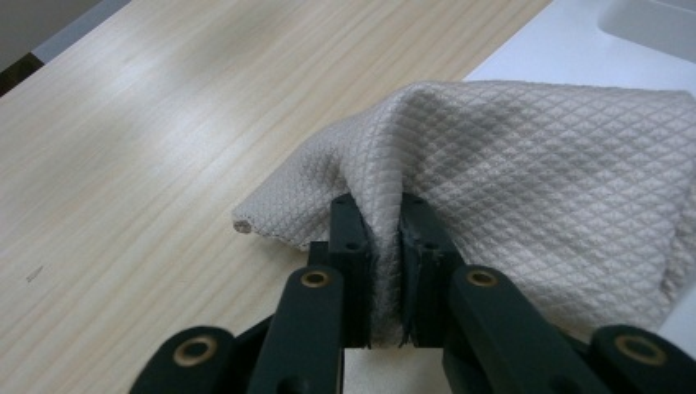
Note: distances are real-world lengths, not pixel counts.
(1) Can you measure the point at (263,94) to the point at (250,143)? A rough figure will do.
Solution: About 0.03 m, straight-line.
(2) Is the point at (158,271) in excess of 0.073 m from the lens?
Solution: Yes
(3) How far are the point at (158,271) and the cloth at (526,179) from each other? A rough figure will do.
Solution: approx 0.15 m
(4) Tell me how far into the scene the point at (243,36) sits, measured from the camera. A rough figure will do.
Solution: The camera is 0.23 m from the point at (243,36).
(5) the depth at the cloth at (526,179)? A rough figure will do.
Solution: Roughly 0.08 m from the viewpoint.
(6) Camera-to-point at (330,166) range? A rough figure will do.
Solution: Depth: 0.10 m.
